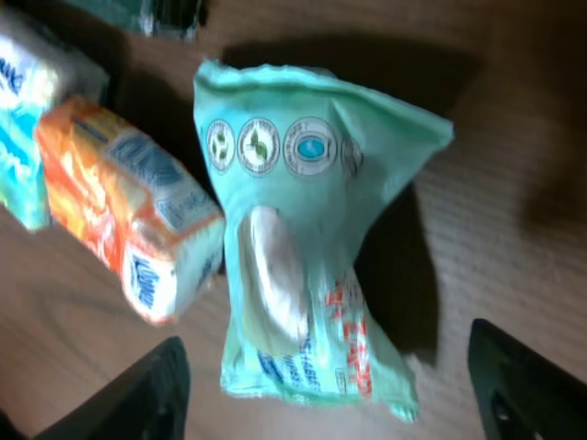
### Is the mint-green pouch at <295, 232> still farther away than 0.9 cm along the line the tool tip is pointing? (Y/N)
Y.

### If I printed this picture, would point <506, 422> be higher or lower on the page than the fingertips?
Lower.

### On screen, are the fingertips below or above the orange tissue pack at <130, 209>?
Below.

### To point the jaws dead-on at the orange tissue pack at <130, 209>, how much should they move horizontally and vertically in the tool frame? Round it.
Left: 0.06 m, up: 0.02 m.

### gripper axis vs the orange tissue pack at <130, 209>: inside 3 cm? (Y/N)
N.

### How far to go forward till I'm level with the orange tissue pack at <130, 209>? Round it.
0.04 m.

